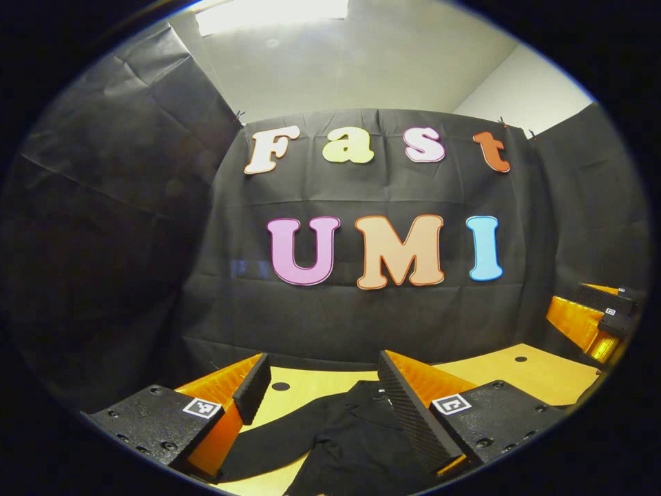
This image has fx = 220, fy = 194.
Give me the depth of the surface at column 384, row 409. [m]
About 0.38 meters

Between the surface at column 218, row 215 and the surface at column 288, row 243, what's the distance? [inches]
About 16 inches

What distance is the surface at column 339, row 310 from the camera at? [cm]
About 78 centimeters

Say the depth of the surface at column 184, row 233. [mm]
About 772 millimeters

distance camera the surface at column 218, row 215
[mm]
About 935 millimeters

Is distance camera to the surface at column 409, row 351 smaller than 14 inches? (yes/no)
No

